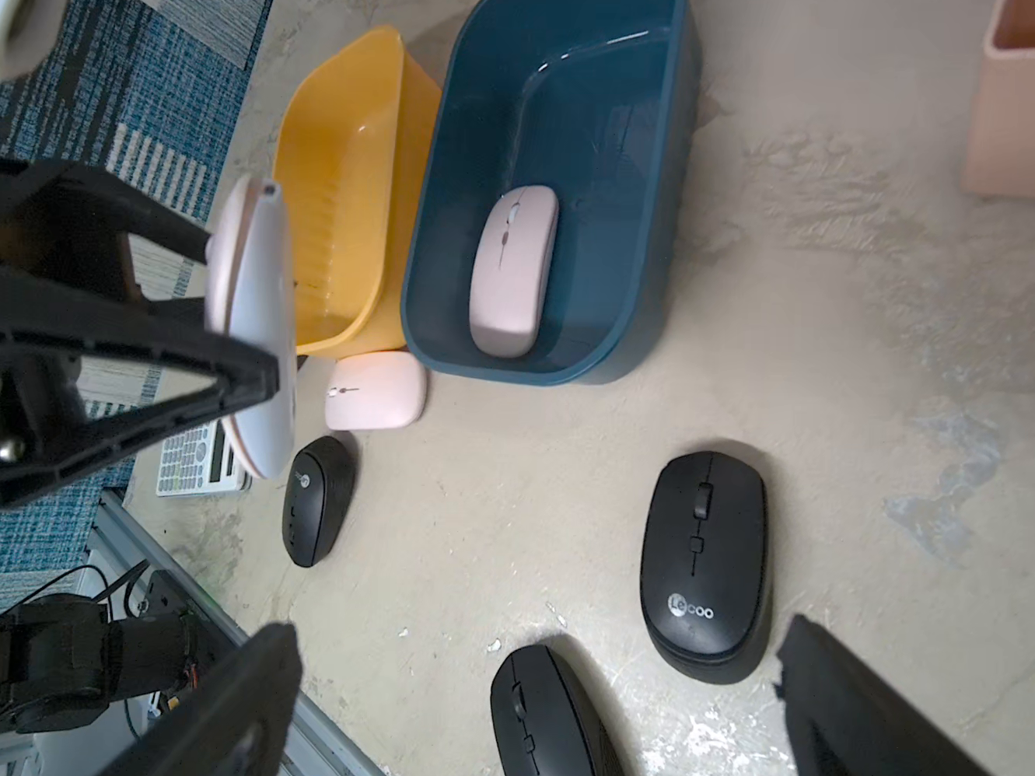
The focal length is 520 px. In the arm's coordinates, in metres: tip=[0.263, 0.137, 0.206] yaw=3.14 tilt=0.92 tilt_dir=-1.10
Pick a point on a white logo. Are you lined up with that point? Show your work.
White logo: at (683, 609)
Where the gripper would land, going straight down: (732, 602)
Error right in the picture ≈ -0.021 m
Error up in the picture ≈ -0.004 m
Picture right, in the arm's axes = (cos(yaw), sin(yaw)) = (cos(3.14), sin(3.14)) = (-1.000, 0.002)
Picture up, in the arm's axes = (-sin(yaw), cos(yaw)) = (-0.002, -1.000)
Move = error right * picture right + error up * picture up = -0.021 * (-1.000, 0.002) + (-0.004) * (-0.002, -1.000) = (0.021, 0.004) m
New position = tip + move = (0.263, 0.137) + (0.021, 0.004) = (0.284, 0.141) m
Length of the move = sqrt(0.021^2 + 0.004^2) = 0.021 m
Lined up (within 0.02 m)? 0.021 >= 0.02, so no
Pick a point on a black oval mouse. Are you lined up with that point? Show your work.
Black oval mouse: at (320, 482)
Where the gripper would land, going straight down: (732, 602)
Error right in the picture ≈ -0.303 m
Error up in the picture ≈ 0.067 m
Picture right, in the arm's axes = (cos(yaw), sin(yaw)) = (cos(3.14), sin(3.14)) = (-1.000, 0.002)
Picture up, in the arm's axes = (-sin(yaw), cos(yaw)) = (-0.002, -1.000)
Move = error right * picture right + error up * picture up = -0.303 * (-1.000, 0.002) + 0.067 * (-0.002, -1.000) = (0.303, -0.068) m
New position = tip + move = (0.263, 0.137) + (0.303, -0.068) = (0.566, 0.069) m
Length of the move = sqrt(0.303^2 + (-0.068)^2) = 0.311 m
Lined up (within 0.02 m)? 0.311 >= 0.02, so no
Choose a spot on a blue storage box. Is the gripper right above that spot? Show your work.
Blue storage box: at (574, 74)
Where the gripper would land, going straight down: (732, 602)
Error right in the picture ≈ -0.078 m
Error up in the picture ≈ 0.327 m
Picture right, in the arm's axes = (cos(yaw), sin(yaw)) = (cos(3.14), sin(3.14)) = (-1.000, 0.002)
Picture up, in the arm's axes = (-sin(yaw), cos(yaw)) = (-0.002, -1.000)
Move = error right * picture right + error up * picture up = -0.078 * (-1.000, 0.002) + 0.327 * (-0.002, -1.000) = (0.077, -0.327) m
New position = tip + move = (0.263, 0.137) + (0.077, -0.327) = (0.340, -0.190) m
Length of the move = sqrt(0.077^2 + (-0.327)^2) = 0.336 m
Lined up (within 0.02 m)? 0.336 >= 0.02, so no
